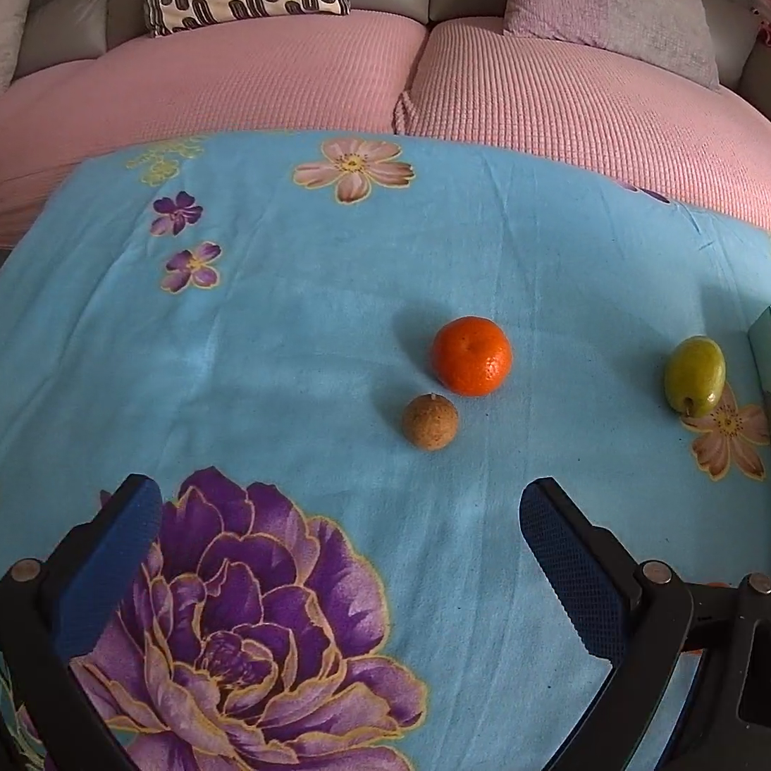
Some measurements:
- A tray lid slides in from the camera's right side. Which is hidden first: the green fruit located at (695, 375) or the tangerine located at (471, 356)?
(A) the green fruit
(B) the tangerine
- (A) the green fruit
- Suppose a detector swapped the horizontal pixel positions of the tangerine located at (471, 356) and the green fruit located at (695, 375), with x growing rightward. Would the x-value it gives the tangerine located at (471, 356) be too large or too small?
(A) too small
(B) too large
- (B) too large
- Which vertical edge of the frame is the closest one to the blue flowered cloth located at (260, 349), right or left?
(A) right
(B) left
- (B) left
